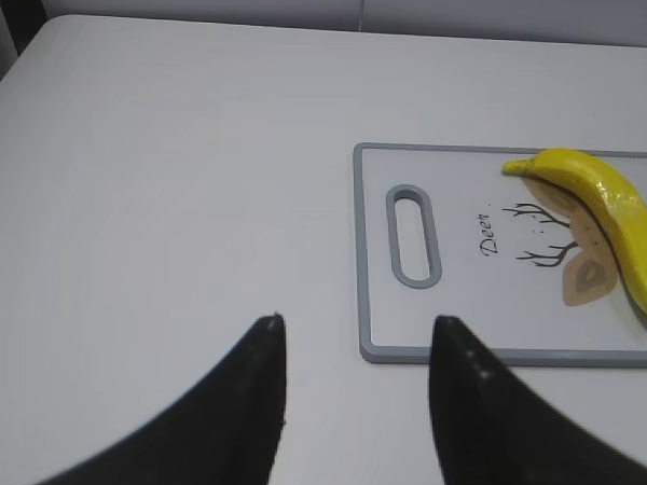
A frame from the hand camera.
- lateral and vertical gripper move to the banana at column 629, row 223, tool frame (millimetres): 222 right, 83 down
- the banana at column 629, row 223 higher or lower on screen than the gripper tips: higher
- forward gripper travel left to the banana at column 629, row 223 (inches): 11.8
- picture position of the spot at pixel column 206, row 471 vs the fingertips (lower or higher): lower
